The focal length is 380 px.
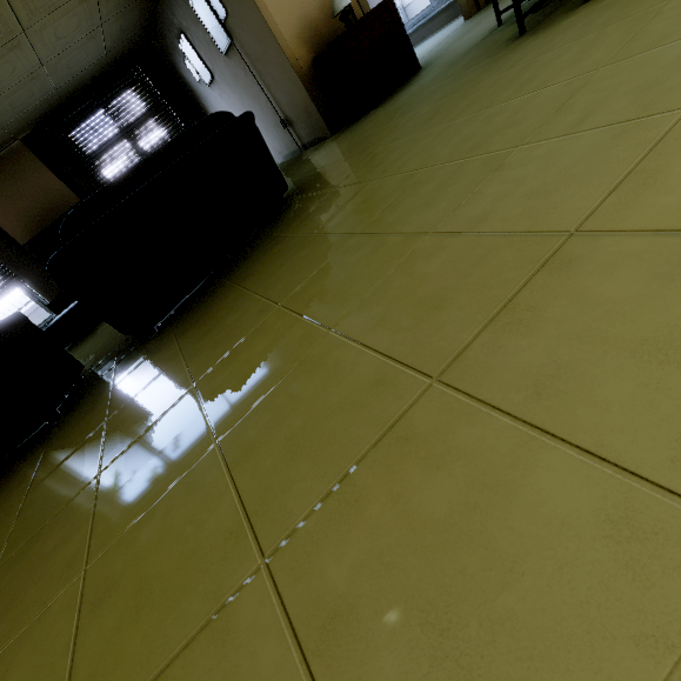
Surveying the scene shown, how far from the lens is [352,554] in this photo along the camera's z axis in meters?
0.63

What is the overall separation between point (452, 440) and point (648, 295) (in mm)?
424

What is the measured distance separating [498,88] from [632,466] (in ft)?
7.61

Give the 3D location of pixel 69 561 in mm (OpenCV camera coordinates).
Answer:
(-835, 683, 1120)

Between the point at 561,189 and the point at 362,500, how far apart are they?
38.7 inches

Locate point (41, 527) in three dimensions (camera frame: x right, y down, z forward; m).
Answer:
(-1.17, 0.73, 1.42)

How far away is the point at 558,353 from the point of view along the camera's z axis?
0.69 metres

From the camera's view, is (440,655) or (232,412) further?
(232,412)

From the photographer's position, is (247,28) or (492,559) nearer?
(492,559)

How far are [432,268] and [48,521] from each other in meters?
1.71

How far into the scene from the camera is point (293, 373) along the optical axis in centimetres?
117

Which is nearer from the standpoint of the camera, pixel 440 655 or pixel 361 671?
pixel 440 655

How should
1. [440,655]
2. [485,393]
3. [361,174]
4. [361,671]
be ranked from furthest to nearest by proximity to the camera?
1. [361,174]
2. [485,393]
3. [361,671]
4. [440,655]

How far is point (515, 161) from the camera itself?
136 cm

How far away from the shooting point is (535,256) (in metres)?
0.92

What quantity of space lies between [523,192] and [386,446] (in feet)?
2.99

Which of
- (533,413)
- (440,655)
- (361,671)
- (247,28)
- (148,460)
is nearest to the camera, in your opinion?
(440,655)

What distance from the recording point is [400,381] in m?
0.87

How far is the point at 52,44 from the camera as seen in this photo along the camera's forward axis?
4.83m

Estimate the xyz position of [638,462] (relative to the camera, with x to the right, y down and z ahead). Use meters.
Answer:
(0.39, 0.16, 0.50)

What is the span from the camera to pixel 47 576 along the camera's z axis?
113 centimetres

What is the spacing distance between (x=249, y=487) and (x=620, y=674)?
0.72 m

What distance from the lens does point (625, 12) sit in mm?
1843
